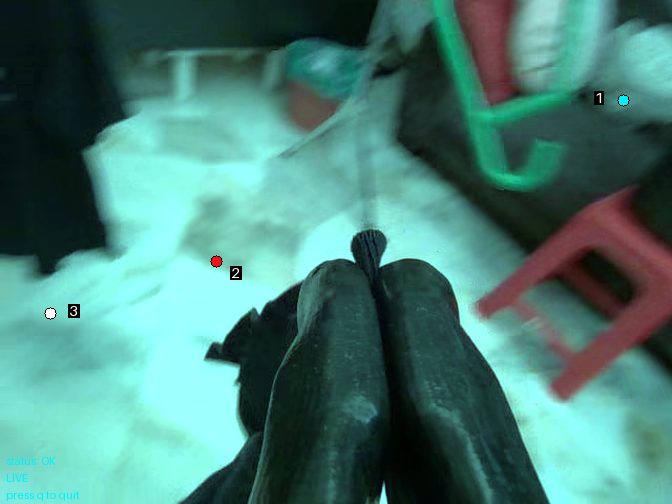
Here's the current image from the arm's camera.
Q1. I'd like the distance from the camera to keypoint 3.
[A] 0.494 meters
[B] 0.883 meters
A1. [B]

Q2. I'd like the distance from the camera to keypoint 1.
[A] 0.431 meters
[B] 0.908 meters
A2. [B]

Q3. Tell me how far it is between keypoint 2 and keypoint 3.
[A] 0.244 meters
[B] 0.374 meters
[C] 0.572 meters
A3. [B]

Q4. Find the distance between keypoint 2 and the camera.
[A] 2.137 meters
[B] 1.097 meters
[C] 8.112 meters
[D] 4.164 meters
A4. [B]

